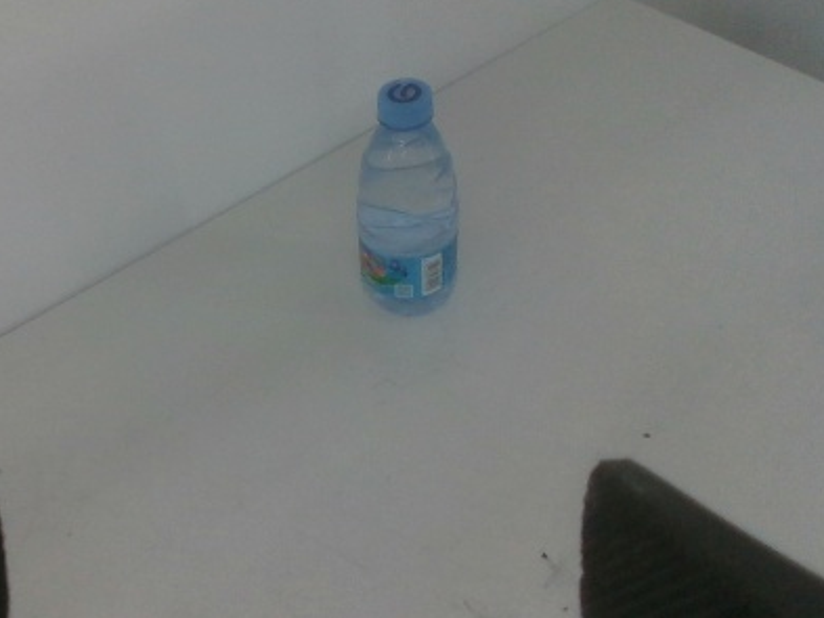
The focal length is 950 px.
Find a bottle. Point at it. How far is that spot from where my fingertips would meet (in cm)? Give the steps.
Where the fingertips would meet: at (302, 528), depth ≈ 11.9 cm
Bottle: at (407, 202), depth ≈ 56.8 cm
Forward = object depth − fingertip depth = 56.8 − 11.9 = 44.9 cm
Right of the fingertips ≈ 7.7 cm
Down from the fingertips ≈ -8.8 cm
Straight-line distance = √(forward² + right² + down²) = √(44.9² + 7.7² + (-8.8)²) = 46.4 cm
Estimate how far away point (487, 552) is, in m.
0.52
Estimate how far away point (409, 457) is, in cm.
56.7
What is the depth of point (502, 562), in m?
0.51
